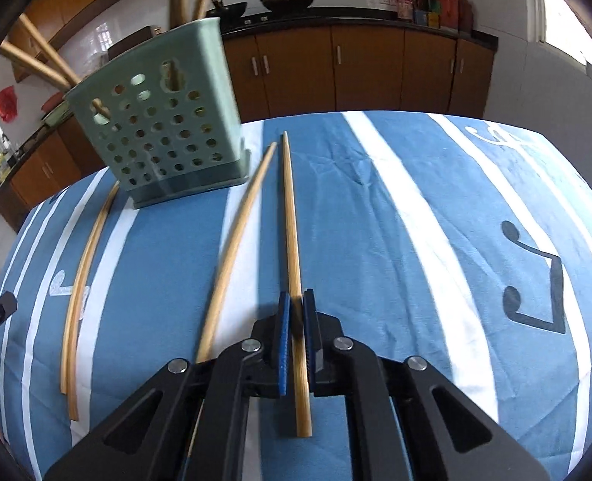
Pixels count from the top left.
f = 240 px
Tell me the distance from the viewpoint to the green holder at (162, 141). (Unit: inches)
6.3 inches
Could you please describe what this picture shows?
A black gripper is positioned around a thin wooden stick on a blue and white striped tablecloth, with more sticks and a green perforated basket nearby and brown cupboards behind.
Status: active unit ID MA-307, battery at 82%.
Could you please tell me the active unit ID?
It is MA-307.
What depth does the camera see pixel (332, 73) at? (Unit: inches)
41.5 inches
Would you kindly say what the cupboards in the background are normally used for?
They are normally used for storing household items such as dishes and food.
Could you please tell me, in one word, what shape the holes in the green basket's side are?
Round
